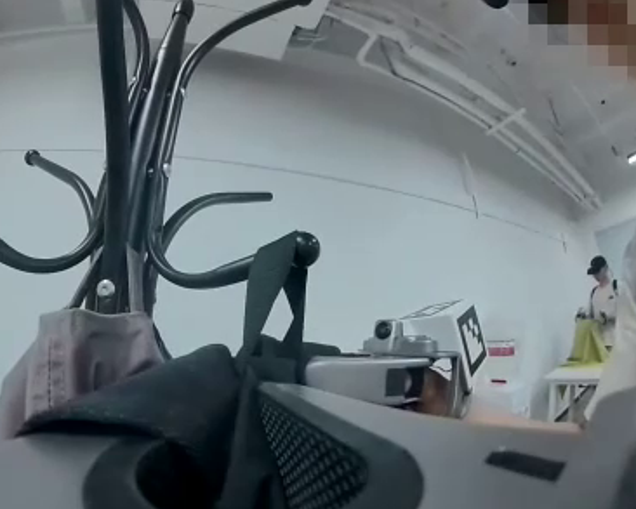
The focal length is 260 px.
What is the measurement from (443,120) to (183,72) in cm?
269.7

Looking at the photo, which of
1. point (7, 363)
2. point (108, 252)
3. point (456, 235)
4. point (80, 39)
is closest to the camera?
point (108, 252)

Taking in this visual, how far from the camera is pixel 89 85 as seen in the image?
2.987 ft

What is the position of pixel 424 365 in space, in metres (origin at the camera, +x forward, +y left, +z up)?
(0.200, -0.086, -0.084)

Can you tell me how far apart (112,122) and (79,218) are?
3.785 ft

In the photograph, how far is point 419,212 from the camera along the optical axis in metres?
1.803

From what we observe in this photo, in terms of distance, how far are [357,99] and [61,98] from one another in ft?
6.244

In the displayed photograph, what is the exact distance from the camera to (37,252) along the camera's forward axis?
27.29 inches

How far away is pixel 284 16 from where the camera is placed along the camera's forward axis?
42.77 inches

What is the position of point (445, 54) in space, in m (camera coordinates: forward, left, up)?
(1.707, -1.054, 1.457)

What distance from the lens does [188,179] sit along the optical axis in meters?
1.094

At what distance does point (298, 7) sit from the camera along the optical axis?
105.2 cm

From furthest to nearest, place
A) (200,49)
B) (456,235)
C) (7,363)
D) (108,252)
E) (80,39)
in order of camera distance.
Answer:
(456,235) → (80,39) → (7,363) → (200,49) → (108,252)

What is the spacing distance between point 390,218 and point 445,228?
1.809 ft

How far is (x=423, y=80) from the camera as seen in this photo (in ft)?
5.101

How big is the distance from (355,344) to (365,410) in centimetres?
133.8

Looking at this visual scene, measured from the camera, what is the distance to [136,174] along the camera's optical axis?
0.490 ft

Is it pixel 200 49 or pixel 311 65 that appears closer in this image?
pixel 200 49

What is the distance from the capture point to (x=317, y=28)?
123.9 cm

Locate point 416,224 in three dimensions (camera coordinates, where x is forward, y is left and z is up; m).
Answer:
(1.759, -0.648, 0.189)

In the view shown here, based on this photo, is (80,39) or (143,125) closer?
(143,125)

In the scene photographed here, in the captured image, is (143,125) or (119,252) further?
(143,125)

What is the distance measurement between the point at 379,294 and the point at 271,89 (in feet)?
4.508
